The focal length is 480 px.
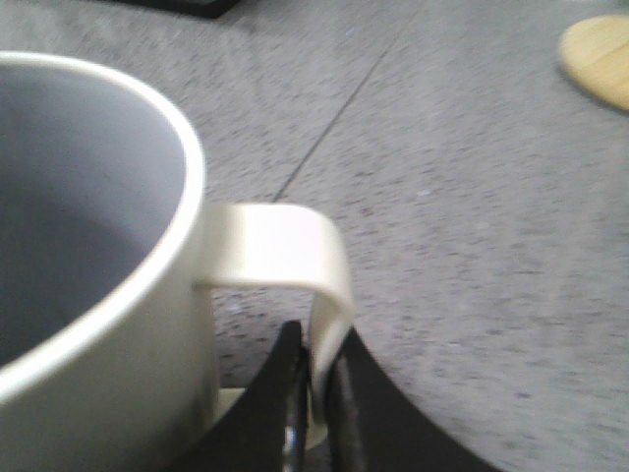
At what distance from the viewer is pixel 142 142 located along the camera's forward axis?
9.6 centimetres

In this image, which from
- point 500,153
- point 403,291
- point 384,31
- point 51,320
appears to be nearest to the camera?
point 51,320

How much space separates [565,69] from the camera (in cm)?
32.9

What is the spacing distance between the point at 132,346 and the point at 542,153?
0.25m

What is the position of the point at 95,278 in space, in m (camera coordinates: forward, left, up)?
(0.131, 0.058, -0.014)

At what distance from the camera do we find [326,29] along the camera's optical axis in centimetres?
37.3

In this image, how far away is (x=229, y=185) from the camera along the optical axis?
24.0 centimetres

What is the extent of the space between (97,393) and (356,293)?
13.8 centimetres

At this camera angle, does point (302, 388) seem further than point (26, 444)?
Yes

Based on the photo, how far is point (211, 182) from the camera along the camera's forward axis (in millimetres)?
241

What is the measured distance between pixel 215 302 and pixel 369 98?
0.17 meters

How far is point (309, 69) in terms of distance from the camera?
327mm

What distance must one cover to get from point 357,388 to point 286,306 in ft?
0.35

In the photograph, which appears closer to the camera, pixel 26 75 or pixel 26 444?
pixel 26 444

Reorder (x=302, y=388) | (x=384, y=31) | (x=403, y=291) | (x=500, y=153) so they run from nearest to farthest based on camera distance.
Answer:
1. (x=302, y=388)
2. (x=403, y=291)
3. (x=500, y=153)
4. (x=384, y=31)

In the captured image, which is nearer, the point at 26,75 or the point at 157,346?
the point at 157,346

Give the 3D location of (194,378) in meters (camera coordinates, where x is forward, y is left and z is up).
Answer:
(0.090, 0.022, -0.028)

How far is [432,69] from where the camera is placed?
32.8cm

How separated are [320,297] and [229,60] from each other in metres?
0.28

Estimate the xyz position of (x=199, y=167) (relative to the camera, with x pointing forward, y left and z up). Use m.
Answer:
(0.077, 0.018, 0.009)

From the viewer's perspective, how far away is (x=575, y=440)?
0.15m

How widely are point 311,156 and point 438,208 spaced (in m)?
0.07

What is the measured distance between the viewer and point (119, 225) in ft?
0.39
